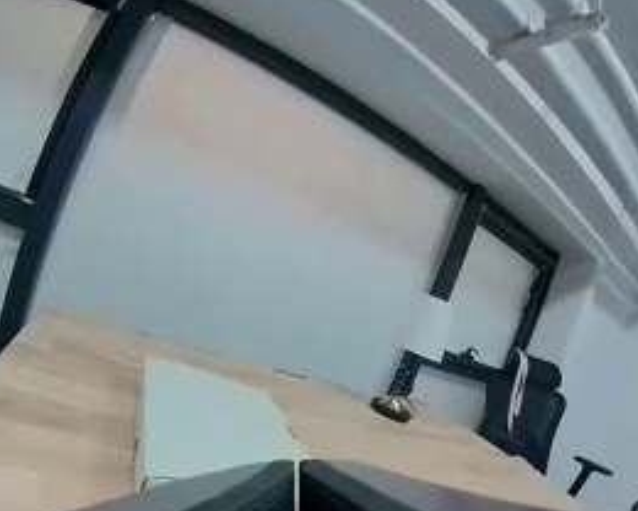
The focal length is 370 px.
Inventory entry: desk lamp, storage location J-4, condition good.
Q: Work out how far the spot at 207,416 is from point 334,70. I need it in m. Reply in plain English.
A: The straight-line distance between the spot at 207,416 and point 334,70 is 1.23m.
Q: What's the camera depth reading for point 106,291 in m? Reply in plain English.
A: The camera's distance to point 106,291 comes out to 1.14m.
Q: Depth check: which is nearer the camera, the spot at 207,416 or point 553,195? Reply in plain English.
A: Of the spot at 207,416 and point 553,195, the one in front from the camera's view is the spot at 207,416.
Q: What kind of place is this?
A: An office-like room
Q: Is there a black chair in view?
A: Yes, there is a black chair on the right.
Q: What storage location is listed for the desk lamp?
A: The desk lamp's listed storage location is J-4.
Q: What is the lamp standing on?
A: The lamp is standing on the wooden table.
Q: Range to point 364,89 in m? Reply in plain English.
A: Point 364,89 sits 1.35m from the camera.
